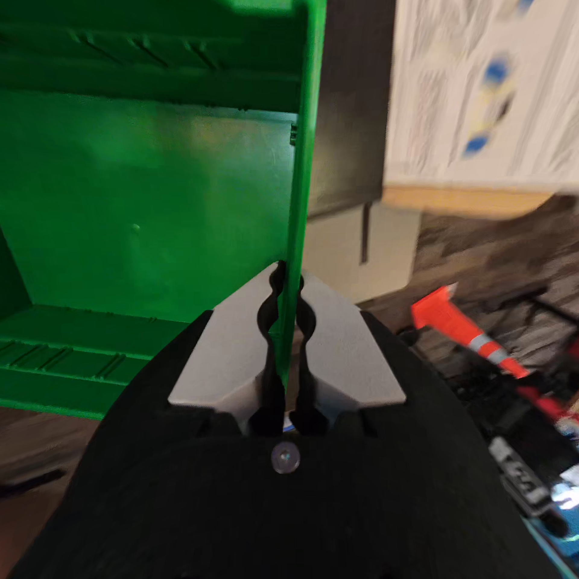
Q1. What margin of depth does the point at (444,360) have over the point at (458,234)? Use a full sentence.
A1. From the camera, the point at (444,360) is more distant than the point at (458,234) by 0.851 m.

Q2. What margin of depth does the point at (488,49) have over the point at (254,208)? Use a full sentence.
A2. From the camera, the point at (488,49) is more distant than the point at (254,208) by 0.090 m.

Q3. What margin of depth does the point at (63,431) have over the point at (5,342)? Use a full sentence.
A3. From the camera, the point at (63,431) is more distant than the point at (5,342) by 1.227 m.

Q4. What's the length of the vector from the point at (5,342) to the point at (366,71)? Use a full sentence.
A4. As the crow flies, the point at (5,342) to the point at (366,71) is 0.424 m.

